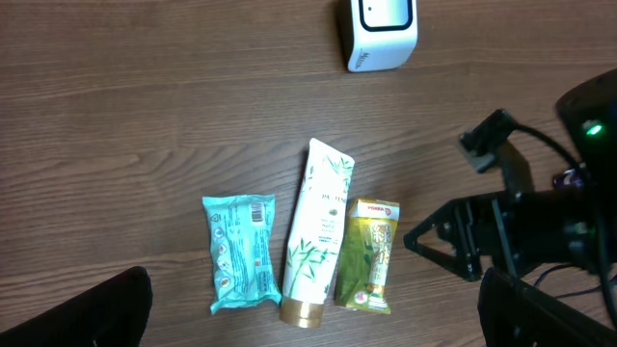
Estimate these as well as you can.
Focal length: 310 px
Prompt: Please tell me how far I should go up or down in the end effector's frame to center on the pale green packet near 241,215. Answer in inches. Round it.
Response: Down: 5 in

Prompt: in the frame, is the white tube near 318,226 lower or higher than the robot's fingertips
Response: Higher

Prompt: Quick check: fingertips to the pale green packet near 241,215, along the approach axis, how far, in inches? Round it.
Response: 9 in

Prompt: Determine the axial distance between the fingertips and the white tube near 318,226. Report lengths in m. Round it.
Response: 0.23 m

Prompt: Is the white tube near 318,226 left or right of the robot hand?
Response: Right

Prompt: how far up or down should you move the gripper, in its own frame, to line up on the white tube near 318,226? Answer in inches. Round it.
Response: Down: 6 in

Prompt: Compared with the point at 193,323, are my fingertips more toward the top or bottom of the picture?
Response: Top

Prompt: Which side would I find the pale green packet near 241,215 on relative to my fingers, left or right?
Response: Left

